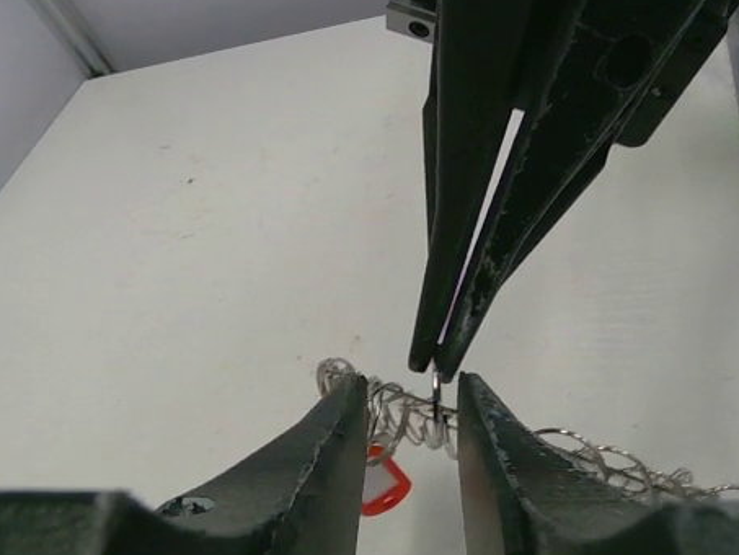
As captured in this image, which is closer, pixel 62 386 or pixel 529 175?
pixel 529 175

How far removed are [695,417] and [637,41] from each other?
0.796 ft

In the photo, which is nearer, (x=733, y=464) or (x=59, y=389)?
(x=733, y=464)

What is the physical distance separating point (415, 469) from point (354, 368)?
80 millimetres

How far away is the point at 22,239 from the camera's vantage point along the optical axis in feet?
2.042

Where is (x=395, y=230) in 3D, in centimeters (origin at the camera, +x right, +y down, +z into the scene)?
(1.9, -3.2, 45.1)

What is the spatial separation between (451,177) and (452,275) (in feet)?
0.071

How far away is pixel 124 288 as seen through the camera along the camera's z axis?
51.8 cm

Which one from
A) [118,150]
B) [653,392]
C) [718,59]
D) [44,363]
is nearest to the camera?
[653,392]

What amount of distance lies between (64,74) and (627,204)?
0.718 m

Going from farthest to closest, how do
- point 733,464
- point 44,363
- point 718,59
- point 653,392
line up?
point 44,363
point 718,59
point 653,392
point 733,464

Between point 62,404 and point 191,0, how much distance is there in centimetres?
51.9

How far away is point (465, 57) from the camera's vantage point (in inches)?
4.67

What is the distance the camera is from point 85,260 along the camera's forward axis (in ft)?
1.846

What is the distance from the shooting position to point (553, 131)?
0.120 metres

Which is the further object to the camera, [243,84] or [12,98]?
[12,98]

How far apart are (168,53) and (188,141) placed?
0.268 m

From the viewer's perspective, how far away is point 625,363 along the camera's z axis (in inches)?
12.82

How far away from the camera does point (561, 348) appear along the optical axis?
1.131ft

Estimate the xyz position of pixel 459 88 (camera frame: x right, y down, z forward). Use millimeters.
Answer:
(17, -35, 122)

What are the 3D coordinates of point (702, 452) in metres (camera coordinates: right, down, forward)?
(0.155, 0.082, 0.283)

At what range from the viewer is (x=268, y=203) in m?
0.524

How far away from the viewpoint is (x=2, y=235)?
640mm
